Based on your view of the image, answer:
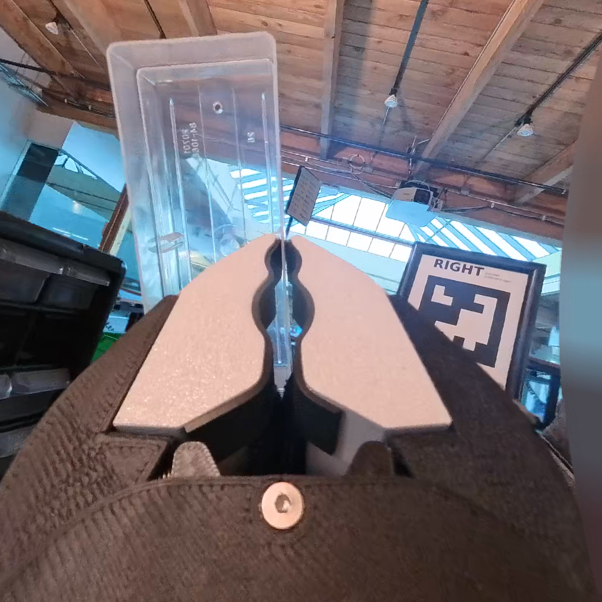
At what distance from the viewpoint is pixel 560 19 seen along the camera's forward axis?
7.467ft

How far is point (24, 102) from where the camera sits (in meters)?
4.534

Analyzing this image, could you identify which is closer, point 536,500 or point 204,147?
point 536,500

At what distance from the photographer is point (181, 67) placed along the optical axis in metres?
0.120

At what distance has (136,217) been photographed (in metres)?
0.132

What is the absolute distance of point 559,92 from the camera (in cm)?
286.7

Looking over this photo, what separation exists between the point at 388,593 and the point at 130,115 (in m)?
0.149

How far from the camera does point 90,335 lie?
0.322 metres

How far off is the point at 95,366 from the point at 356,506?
5.8 centimetres

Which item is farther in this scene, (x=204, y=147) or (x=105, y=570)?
(x=204, y=147)

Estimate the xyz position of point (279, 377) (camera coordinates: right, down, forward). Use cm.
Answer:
(-1.0, 3.2, 15.6)

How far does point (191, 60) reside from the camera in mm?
118

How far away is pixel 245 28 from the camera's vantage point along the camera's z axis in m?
3.037

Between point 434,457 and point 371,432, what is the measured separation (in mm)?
11

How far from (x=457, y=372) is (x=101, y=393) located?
0.238 ft

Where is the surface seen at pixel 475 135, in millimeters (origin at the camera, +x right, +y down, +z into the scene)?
(1871, -1809, 3698)

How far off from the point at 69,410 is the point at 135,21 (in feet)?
15.340

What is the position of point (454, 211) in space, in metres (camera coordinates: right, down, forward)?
(1.918, -1.161, 4.411)

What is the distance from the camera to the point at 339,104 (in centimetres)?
377.5

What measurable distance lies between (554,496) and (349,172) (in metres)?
4.836
